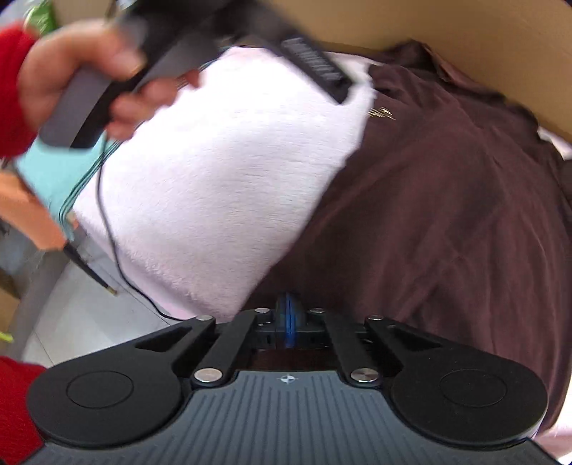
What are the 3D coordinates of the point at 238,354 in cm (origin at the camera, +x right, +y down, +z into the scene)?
(-1.4, 3.3, 6.8)

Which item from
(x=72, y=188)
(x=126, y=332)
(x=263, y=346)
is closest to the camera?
(x=263, y=346)

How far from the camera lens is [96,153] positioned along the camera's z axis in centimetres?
36.1

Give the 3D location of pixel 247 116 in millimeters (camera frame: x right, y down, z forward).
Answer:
(-56, -155, 321)

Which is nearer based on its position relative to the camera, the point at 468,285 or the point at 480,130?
the point at 468,285

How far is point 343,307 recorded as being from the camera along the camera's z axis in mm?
175

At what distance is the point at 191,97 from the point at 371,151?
31.5cm

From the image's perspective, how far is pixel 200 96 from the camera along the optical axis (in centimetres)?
37.7

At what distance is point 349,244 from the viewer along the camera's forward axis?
19.7cm

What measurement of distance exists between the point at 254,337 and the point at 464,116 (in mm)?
346

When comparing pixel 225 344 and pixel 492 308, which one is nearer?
pixel 225 344

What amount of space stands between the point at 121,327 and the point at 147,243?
985 mm

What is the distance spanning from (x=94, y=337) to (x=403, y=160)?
4.315 feet

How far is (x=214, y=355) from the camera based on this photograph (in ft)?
0.211

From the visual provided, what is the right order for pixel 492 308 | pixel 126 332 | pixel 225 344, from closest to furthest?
pixel 225 344 → pixel 492 308 → pixel 126 332

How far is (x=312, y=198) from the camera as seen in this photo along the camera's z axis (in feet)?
0.774

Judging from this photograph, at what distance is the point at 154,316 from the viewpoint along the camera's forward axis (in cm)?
95.4

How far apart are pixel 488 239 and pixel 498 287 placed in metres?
0.044

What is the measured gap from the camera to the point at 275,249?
215mm

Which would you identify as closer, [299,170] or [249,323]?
[249,323]

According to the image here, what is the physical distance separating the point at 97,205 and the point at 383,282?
0.338 meters

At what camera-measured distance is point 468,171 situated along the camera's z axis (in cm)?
22.1

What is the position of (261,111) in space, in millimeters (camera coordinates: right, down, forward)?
(-39, -165, 325)
